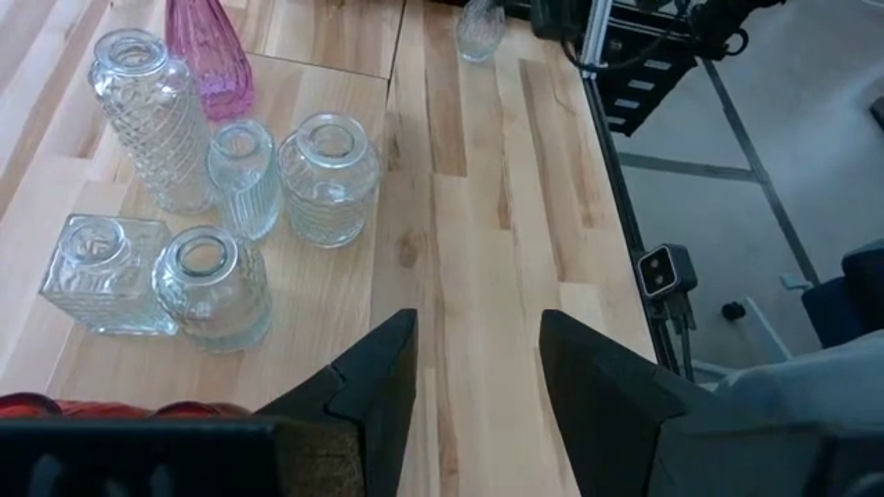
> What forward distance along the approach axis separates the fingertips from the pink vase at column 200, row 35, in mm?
288 mm
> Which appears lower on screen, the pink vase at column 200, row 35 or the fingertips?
the fingertips
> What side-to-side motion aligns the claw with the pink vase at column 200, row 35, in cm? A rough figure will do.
20 cm left
